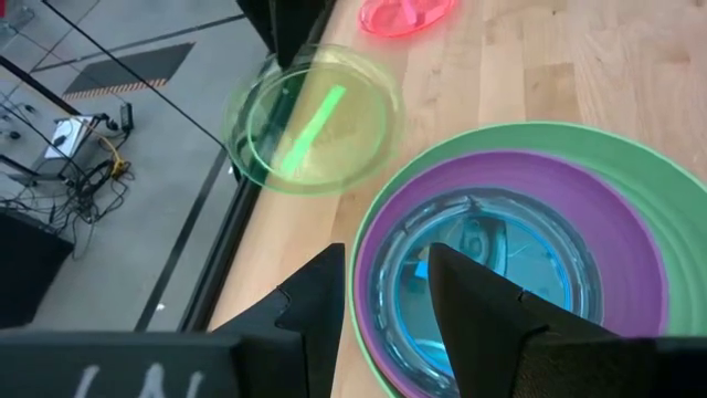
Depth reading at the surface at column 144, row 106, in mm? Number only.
2798

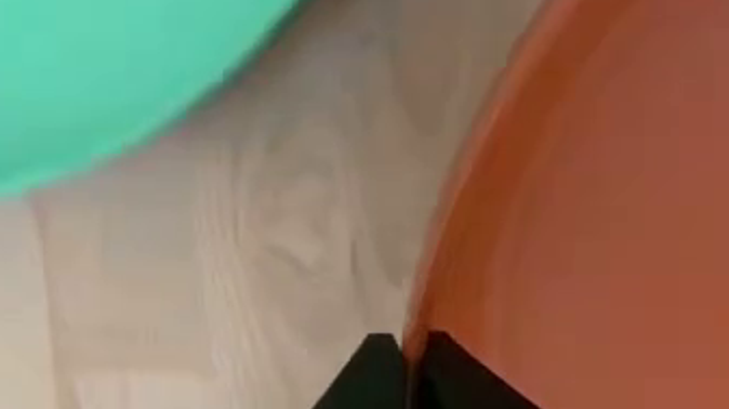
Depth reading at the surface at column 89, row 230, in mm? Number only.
213

